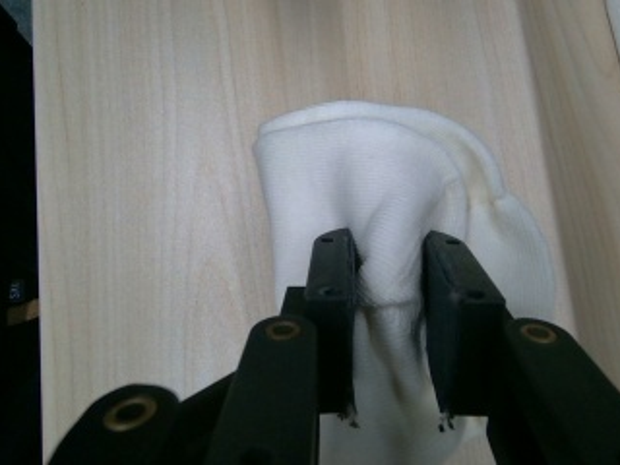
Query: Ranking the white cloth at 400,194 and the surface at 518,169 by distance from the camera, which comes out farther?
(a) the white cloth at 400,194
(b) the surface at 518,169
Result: b
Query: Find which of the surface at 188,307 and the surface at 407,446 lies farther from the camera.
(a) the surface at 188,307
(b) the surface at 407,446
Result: a
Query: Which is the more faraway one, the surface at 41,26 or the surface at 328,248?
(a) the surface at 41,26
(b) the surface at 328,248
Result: a
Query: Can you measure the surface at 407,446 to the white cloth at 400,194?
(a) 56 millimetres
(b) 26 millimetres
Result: a
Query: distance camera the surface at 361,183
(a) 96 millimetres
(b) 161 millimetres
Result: a
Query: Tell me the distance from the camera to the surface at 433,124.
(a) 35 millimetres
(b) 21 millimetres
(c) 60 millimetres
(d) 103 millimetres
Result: d
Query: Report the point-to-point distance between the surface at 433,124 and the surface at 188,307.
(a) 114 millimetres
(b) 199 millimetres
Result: a
